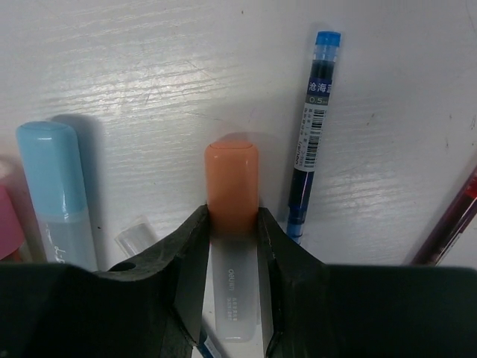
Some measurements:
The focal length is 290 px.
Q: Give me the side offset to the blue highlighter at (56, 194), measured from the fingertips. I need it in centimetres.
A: left by 8
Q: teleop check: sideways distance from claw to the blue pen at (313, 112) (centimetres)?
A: right by 4
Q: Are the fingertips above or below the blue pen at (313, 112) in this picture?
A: Below
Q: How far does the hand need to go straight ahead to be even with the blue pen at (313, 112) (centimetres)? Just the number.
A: 2
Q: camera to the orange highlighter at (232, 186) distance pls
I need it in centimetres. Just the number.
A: 13
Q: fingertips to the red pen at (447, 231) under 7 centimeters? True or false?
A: False
